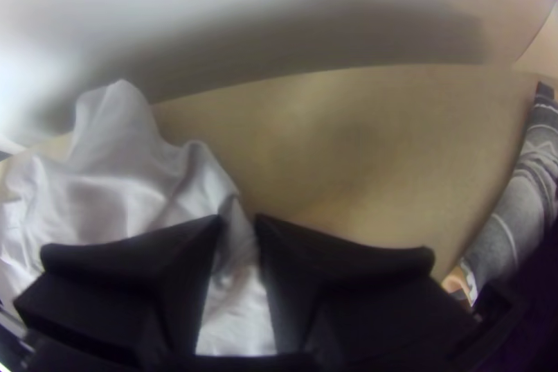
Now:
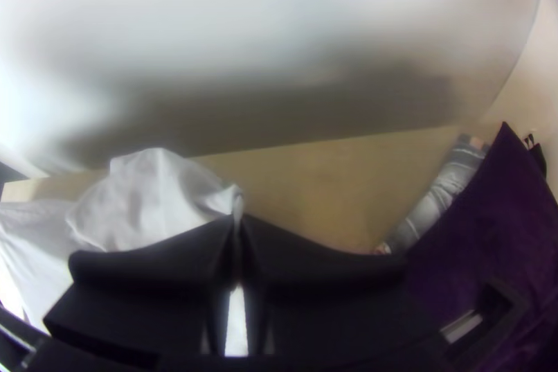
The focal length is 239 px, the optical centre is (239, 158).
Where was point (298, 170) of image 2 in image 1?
[316, 117]
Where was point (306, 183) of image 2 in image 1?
[332, 143]
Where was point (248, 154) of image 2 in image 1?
[220, 90]
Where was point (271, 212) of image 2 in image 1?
[265, 200]
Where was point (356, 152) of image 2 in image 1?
[415, 88]
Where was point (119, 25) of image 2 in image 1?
out of view
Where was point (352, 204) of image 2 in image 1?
[417, 186]
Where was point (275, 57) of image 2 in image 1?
out of view
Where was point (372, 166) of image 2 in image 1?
[444, 115]
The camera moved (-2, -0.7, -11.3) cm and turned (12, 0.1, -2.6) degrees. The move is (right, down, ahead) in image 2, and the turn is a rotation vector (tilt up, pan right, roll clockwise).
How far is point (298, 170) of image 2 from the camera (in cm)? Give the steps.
In image 1: (316, 117)
Lens distortion: small
Corrected for the turn = (316, 117) rotated by (-12, -0.1, 2.6) degrees = (315, 171)
Shift in x = 315 - 298 = 17 px
Pixels from centre = 315 - 239 = 76 px
Depth = (focal length * move right - pixels from centre * move ahead) / shift = (239 * (-2) - 76 * (-11.3)) / 17 = (-478 - (-858.8)) / 17 = 380.8 / 17 = 22.4 cm
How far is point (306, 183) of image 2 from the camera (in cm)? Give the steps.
In image 1: (332, 143)
Lens distortion: small
Corrected for the turn = (332, 143) rotated by (-12, -0.1, 2.6) degrees = (332, 198)
Shift in x = 332 - 306 = 26 px
Pixels from centre = 332 - 239 = 93 px
Depth = (focal length * move right - pixels from centre * move ahead) / shift = (239 * (-2) - 93 * (-11.3)) / 26 = (-478 - (-1050.9)) / 26 = 572.9 / 26 = 22.0 cm
